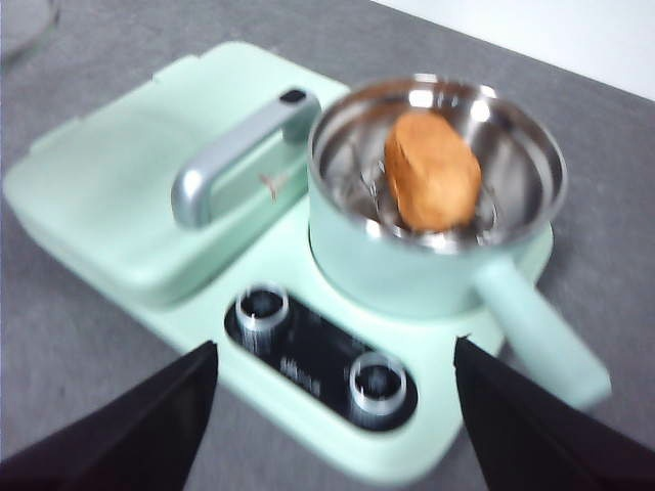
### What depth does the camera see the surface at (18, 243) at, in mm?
Depth: 400 mm.

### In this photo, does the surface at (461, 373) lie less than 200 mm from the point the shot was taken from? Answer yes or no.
yes

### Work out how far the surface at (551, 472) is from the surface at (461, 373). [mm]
Roughly 38 mm in a straight line.

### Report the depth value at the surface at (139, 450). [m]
Around 0.083 m.

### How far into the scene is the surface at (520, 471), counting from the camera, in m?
About 0.087 m from the camera.

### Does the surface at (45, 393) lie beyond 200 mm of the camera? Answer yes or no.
yes

